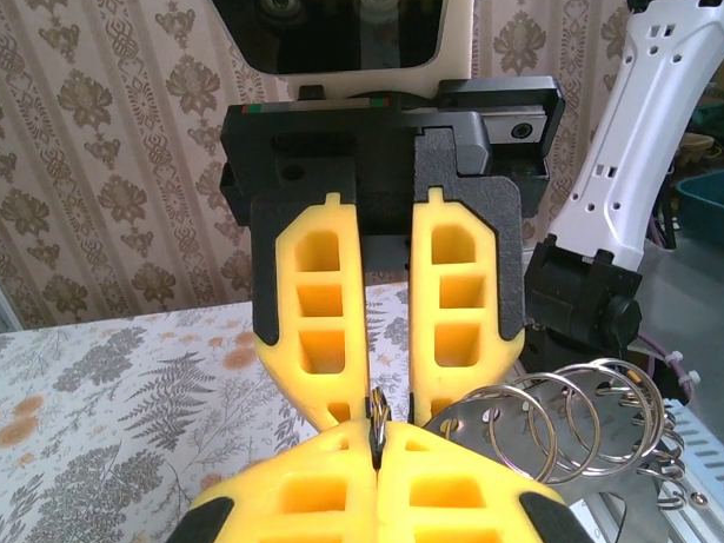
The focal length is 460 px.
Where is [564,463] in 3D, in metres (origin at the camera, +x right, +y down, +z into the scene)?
(0.044, 0.042, 0.099)

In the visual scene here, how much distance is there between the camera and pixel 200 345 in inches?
23.02

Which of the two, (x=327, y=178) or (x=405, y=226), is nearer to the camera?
(x=327, y=178)

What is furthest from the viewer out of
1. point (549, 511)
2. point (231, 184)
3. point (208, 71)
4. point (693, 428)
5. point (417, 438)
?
point (208, 71)

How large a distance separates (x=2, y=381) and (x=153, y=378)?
20.3 centimetres

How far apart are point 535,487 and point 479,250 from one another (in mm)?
57

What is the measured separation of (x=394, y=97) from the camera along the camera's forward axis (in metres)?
0.13

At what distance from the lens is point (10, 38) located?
1.816 feet

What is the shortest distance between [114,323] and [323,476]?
0.69m

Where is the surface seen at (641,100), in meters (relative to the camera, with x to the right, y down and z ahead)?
(0.207, -0.126, 0.335)

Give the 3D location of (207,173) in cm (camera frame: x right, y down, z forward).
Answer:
(-21.4, -13.6, 63.9)

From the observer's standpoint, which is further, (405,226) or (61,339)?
(61,339)

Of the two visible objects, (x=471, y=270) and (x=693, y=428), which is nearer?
(x=471, y=270)

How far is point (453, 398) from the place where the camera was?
102mm

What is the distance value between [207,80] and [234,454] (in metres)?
0.45

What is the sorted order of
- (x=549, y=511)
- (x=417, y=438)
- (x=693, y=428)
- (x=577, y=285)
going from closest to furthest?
(x=549, y=511)
(x=417, y=438)
(x=577, y=285)
(x=693, y=428)

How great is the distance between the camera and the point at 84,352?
1.972ft

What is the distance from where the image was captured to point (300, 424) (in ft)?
1.46

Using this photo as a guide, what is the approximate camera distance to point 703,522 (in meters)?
0.32

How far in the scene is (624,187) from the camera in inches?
13.40

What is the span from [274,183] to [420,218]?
4.7 centimetres

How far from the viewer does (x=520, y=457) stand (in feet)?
0.33

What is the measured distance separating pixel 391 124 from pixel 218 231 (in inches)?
23.70
